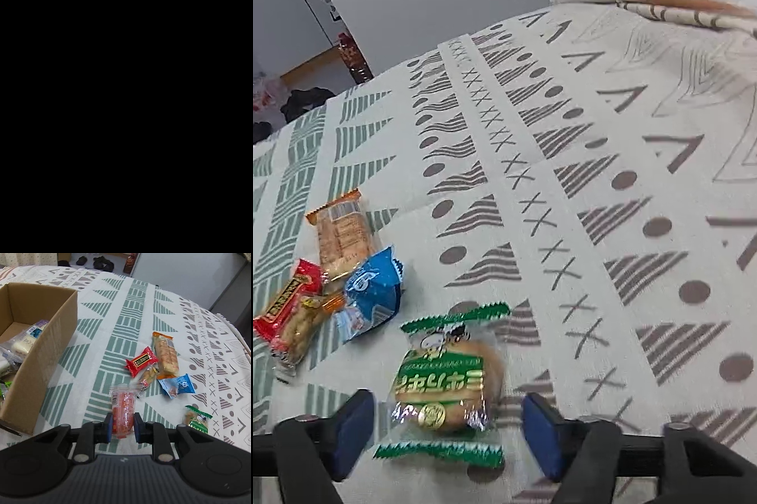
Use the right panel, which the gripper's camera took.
the spot at pixel (308, 334) z-depth:
24.6 cm
further back: the spot at pixel (424, 4) or the green bun @ (450, 380):
the spot at pixel (424, 4)
farther item, the spot at pixel (424, 225) vs the spot at pixel (524, 271):
the spot at pixel (424, 225)
camera depth of the spot at pixel (689, 199):
23.5 cm
the spot at pixel (742, 426) depth (from camera):
14.6 cm
